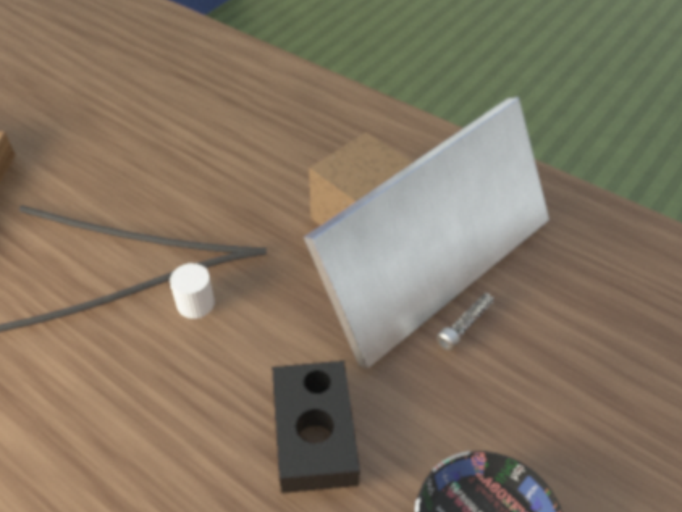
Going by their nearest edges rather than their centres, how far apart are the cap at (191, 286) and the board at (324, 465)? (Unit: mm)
67

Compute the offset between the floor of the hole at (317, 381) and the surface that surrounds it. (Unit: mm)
17

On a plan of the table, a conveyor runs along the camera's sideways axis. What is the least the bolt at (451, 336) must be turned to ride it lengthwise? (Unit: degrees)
49

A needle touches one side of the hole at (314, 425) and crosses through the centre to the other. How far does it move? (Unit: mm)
20

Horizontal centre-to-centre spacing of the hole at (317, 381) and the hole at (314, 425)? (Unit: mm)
27

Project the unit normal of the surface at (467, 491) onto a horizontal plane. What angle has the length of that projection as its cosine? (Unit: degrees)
90

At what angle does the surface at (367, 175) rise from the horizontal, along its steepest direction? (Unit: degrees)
0

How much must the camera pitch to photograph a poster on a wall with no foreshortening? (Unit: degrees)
48

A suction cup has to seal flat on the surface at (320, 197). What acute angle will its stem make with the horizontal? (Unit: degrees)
0

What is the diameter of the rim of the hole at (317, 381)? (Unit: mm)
15

